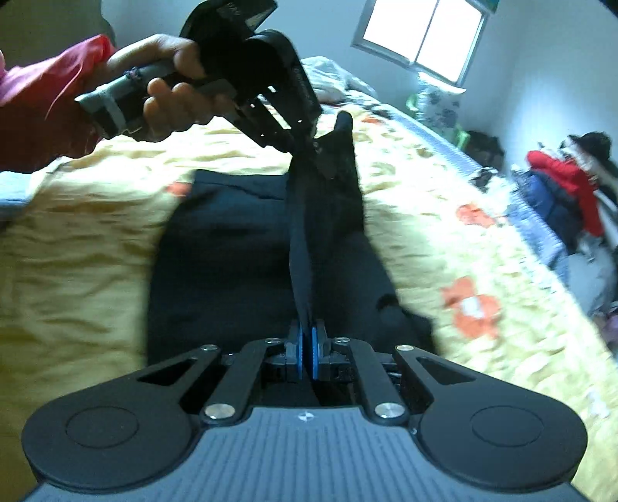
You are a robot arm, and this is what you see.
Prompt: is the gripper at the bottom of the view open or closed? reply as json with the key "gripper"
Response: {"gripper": "closed"}

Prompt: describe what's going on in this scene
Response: someone in a red or pink sleeve is using a black hand-held gripper to lift part of a dark piece of fabric on a bed. the bed has a yellow cover with orange flowers, and there's a pile of clothes off to the right. a bright window is set in the pale wall at the back.

Prompt: Say the depth of the point at 231,270.
Response: 0.204 metres

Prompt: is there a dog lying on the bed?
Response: no, there's no dog

